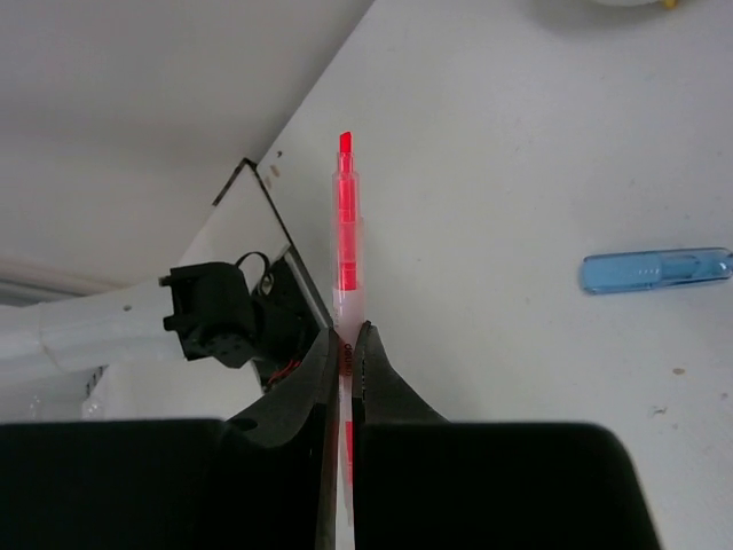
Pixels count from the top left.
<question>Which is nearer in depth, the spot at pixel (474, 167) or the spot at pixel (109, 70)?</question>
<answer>spot at pixel (474, 167)</answer>
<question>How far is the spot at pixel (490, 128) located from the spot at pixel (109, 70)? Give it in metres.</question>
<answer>0.437</answer>
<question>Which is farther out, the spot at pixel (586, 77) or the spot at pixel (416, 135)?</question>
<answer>spot at pixel (416, 135)</answer>
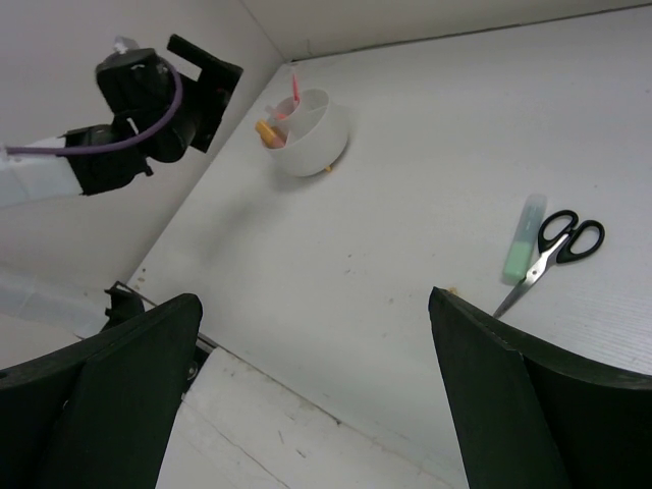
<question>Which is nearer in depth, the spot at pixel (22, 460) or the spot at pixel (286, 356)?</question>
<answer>spot at pixel (22, 460)</answer>
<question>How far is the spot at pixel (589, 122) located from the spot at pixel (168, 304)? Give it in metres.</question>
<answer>0.580</answer>
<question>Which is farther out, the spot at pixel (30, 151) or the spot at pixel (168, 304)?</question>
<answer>spot at pixel (30, 151)</answer>
